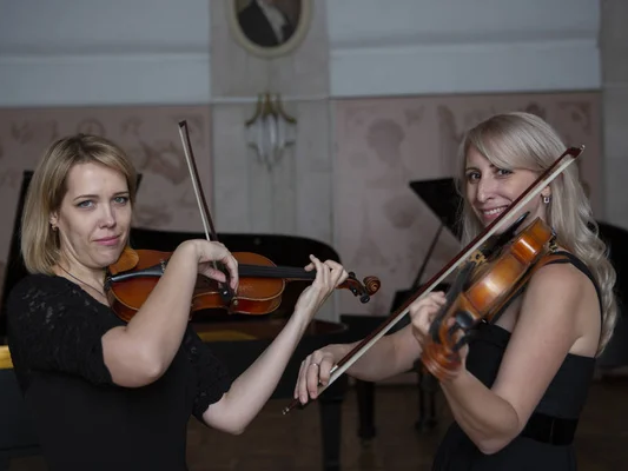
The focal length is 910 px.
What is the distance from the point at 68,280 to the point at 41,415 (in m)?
0.30

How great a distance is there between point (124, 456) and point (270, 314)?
3.68 meters

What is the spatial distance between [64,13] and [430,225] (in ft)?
12.4

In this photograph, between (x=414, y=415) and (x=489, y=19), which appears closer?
(x=414, y=415)

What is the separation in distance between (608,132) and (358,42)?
238 cm

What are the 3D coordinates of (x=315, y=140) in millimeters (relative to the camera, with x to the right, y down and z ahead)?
(11, -849, 8109)

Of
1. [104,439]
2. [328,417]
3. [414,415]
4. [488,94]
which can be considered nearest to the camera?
[104,439]

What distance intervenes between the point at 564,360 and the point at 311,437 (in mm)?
4272

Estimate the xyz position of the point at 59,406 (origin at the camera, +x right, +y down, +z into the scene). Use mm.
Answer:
(-538, 363, 1917)

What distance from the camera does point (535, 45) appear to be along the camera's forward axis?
8108mm

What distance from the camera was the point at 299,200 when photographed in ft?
26.6

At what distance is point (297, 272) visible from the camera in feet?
8.02

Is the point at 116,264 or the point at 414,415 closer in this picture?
the point at 116,264

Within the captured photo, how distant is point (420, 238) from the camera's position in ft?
26.7

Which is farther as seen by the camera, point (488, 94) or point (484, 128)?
point (488, 94)

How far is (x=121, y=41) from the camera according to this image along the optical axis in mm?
8103

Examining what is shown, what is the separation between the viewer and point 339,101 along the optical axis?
26.7ft

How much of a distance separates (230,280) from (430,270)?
607 centimetres

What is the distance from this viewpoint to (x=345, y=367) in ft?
6.18

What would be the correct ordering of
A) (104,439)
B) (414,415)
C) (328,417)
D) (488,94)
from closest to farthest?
(104,439), (328,417), (414,415), (488,94)

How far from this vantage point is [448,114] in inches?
319

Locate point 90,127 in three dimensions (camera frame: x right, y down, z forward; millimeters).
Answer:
(-1989, -958, 8056)

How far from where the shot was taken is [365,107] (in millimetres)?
8133
